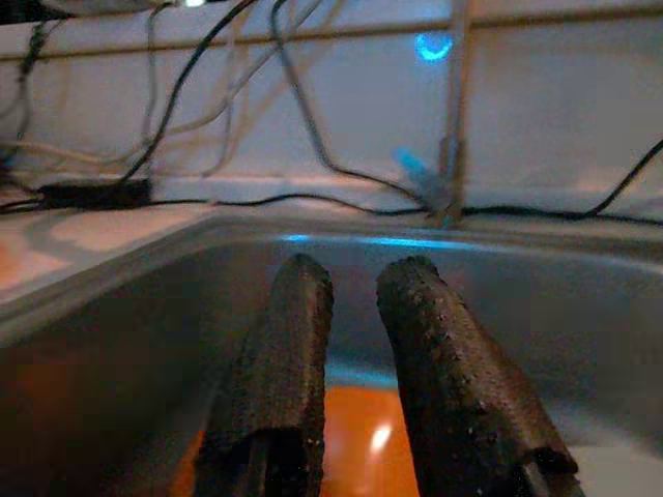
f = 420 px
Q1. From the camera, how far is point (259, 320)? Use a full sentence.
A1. Relative to the camera, point (259, 320) sits at a depth of 0.077 m.

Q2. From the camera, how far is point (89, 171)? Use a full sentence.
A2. Relative to the camera, point (89, 171) sits at a depth of 0.593 m.

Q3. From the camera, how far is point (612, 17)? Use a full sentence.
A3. Relative to the camera, point (612, 17) sits at a depth of 0.374 m.

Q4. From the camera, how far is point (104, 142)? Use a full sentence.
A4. Relative to the camera, point (104, 142) sits at a depth of 0.575 m.

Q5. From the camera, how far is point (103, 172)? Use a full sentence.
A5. Relative to the camera, point (103, 172) sits at a depth of 0.585 m.

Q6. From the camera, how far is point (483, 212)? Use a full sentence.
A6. Relative to the camera, point (483, 212) sits at a depth of 0.453 m.

